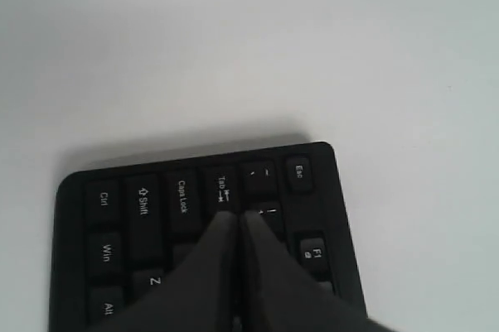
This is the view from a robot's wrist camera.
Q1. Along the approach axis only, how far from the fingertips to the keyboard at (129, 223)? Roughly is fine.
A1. roughly 68 mm

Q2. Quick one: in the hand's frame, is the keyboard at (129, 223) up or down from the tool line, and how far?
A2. down: 26 mm

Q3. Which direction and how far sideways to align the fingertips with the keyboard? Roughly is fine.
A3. left: 49 mm

